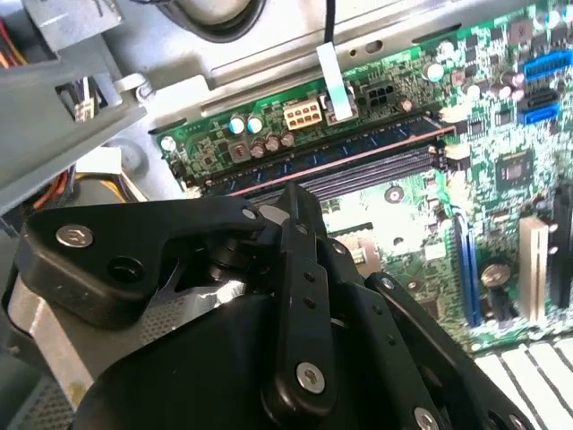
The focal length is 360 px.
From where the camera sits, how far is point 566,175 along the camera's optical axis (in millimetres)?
213

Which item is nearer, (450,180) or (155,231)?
(155,231)

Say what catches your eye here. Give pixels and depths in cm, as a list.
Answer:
- ram [331,154]: 18.1 cm

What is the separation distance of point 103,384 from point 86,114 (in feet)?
0.46

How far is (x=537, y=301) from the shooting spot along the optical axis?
248 millimetres

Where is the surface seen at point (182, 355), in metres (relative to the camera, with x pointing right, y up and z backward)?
(-0.019, -0.025, -0.063)

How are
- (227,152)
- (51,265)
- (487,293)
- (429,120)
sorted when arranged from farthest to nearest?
(487,293), (227,152), (429,120), (51,265)

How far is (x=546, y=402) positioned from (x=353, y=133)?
234mm

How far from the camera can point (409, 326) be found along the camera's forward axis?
0.10 meters

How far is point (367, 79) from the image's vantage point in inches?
7.34

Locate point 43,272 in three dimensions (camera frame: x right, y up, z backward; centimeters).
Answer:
(-4.4, -1.1, -6.3)

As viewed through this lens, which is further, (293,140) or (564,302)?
(564,302)

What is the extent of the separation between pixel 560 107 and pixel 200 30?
0.20 metres

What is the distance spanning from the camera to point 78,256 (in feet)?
0.21

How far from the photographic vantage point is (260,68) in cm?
19.7

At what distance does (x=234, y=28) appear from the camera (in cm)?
18.3

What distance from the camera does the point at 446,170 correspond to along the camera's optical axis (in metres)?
0.20

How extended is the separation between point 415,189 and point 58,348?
0.20 metres
